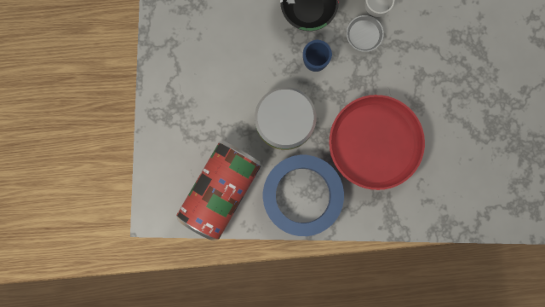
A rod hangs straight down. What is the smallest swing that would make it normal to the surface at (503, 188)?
Around 0°.
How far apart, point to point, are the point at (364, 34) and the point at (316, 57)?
Around 8 centimeters.
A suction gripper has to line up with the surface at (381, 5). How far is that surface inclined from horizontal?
Around 0°.
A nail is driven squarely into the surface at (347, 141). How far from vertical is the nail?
Around 0°.
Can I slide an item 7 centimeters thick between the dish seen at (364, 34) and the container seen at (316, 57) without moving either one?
No.
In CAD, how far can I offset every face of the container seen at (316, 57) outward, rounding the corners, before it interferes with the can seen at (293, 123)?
Around 4 centimeters.
